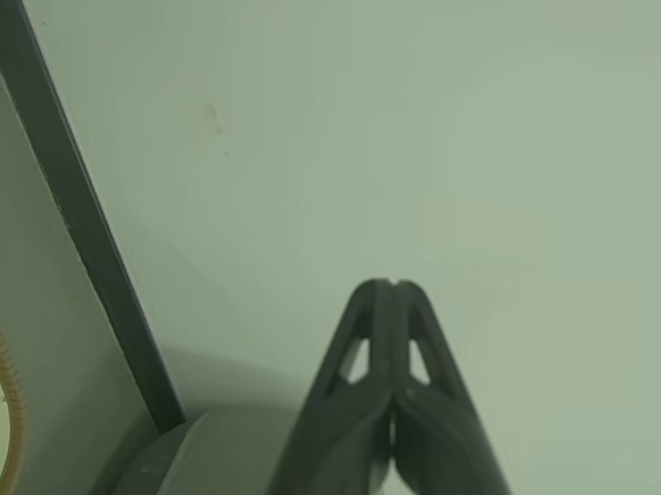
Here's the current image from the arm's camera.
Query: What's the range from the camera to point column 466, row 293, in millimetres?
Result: 590 mm.
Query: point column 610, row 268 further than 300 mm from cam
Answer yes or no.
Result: Yes.
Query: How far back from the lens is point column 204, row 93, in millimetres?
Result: 575 mm.
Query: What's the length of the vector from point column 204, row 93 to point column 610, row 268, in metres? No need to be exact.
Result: 0.38 m.
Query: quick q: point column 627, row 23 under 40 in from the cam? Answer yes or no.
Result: Yes.
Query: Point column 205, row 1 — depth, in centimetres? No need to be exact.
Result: 54 cm.
